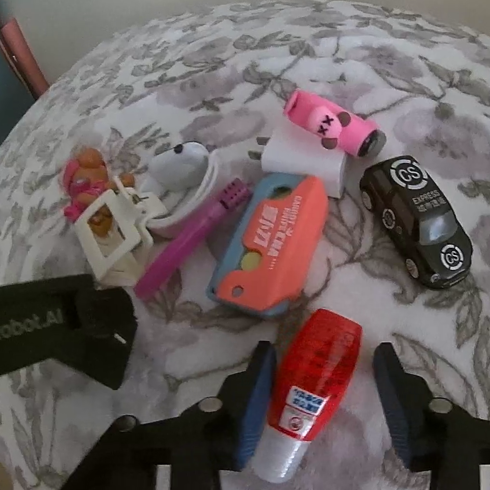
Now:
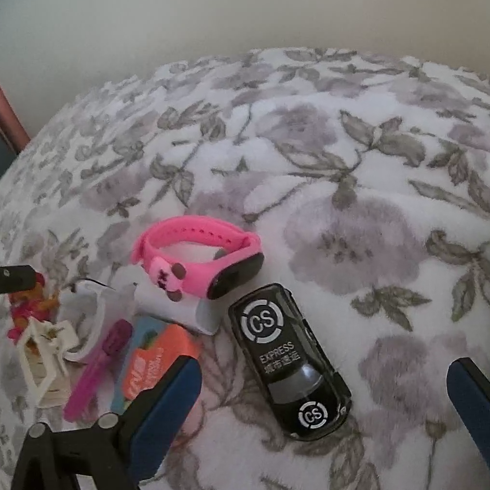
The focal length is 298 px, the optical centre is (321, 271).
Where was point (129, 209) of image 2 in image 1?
[220, 105]
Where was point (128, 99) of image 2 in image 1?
[187, 29]
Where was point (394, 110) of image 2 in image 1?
[463, 64]
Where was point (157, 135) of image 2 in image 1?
[238, 53]
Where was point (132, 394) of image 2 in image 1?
[260, 242]
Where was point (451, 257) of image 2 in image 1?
out of view
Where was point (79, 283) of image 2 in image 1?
[186, 145]
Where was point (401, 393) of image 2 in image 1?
out of view
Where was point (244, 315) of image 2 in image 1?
[393, 168]
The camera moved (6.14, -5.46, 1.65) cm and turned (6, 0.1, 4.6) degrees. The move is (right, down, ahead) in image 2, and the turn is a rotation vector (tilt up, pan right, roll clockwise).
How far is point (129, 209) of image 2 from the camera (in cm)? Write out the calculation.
In image 1: (220, 105)
Lens distortion: too large to triangulate
Estimated depth ≈ 19.6 cm
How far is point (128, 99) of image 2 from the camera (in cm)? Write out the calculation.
In image 1: (187, 29)
Lens distortion: too large to triangulate
Estimated depth ≈ 32.0 cm
